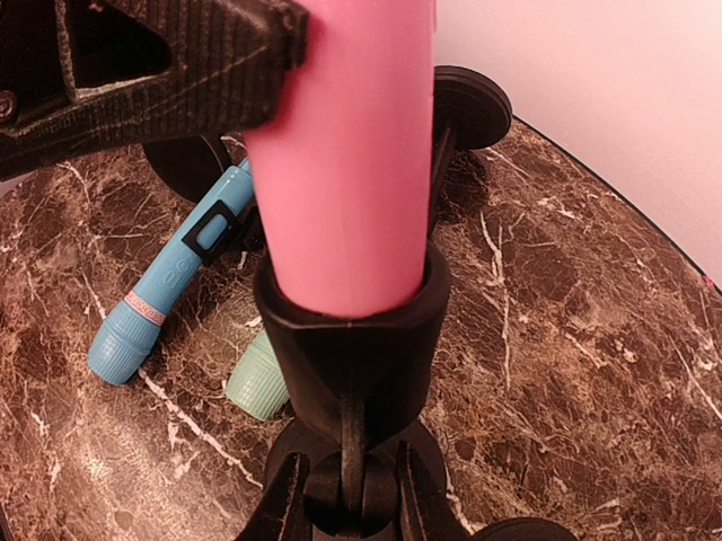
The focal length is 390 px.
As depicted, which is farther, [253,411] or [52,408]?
[52,408]

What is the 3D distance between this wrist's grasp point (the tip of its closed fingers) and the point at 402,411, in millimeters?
23

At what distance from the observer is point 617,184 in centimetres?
39.0

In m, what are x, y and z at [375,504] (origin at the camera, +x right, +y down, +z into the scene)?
(0.006, 0.053, 0.076)

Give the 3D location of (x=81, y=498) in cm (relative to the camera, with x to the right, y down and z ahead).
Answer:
(-21.1, 17.9, 21.6)

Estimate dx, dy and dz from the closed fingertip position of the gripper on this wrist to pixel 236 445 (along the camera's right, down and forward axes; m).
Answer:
(-0.081, 0.072, 0.154)

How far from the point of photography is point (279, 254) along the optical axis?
0.068 m

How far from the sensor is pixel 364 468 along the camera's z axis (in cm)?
7.8

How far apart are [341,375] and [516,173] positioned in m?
0.382

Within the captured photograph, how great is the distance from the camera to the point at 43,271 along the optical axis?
1.088 feet

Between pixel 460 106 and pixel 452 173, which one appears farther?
pixel 452 173

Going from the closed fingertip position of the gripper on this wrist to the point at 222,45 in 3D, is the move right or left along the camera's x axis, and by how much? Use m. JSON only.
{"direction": "left", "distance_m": 0.016}

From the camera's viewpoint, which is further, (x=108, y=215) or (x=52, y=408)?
(x=108, y=215)

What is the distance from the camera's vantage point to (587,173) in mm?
391

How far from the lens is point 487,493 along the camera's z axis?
0.740 feet

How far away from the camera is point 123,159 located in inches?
16.53

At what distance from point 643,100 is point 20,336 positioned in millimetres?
696

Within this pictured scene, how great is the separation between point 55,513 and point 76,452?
0.193ft

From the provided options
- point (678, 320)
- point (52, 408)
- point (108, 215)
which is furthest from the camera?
point (108, 215)

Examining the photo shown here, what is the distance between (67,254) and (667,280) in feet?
2.098

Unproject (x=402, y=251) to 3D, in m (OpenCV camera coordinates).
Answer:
(0.009, -0.003, 0.067)

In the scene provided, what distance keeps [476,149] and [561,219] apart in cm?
11.6

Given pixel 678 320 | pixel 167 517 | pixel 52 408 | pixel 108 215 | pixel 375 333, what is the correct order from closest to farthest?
pixel 375 333, pixel 167 517, pixel 52 408, pixel 678 320, pixel 108 215

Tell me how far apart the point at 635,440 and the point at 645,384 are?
5.1cm

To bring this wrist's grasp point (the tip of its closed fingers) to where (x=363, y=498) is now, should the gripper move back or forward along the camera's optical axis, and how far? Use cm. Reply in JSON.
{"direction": "back", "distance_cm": 1.7}

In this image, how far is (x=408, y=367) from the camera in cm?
7.9

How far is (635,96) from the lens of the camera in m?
0.310
